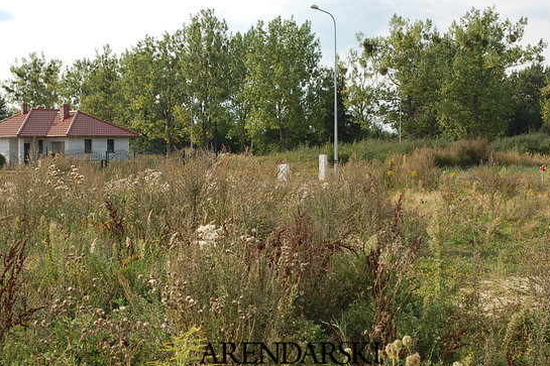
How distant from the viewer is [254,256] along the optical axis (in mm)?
4086

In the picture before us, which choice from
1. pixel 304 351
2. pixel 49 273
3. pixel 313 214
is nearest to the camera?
pixel 304 351

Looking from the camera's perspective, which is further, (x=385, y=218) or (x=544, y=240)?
(x=385, y=218)

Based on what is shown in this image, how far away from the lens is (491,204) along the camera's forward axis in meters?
10.1

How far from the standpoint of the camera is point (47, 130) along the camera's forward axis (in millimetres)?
43546

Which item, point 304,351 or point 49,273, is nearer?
point 304,351

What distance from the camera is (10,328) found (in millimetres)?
3449

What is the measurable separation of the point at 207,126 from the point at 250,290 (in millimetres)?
41501

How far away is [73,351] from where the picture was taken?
140 inches

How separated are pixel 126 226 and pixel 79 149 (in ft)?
121

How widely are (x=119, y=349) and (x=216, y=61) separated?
4069cm

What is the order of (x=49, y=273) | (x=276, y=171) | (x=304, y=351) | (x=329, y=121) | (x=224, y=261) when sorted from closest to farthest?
(x=304, y=351) → (x=224, y=261) → (x=49, y=273) → (x=276, y=171) → (x=329, y=121)

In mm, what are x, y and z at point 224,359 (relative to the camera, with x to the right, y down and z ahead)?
(-290, 1016, 3246)

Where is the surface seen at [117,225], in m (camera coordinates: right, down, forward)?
(-1.74, 0.47, 6.28)

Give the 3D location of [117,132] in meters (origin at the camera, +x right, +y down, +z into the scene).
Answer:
(-11.95, -3.84, 43.00)

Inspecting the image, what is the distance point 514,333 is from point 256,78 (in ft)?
120

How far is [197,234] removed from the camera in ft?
15.6

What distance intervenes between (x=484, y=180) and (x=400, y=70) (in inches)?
1091

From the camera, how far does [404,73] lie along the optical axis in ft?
123

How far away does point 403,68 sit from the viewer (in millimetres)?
37658

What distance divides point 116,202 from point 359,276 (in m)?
3.89

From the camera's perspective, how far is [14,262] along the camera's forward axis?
11.9ft

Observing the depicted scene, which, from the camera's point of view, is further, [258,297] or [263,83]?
[263,83]
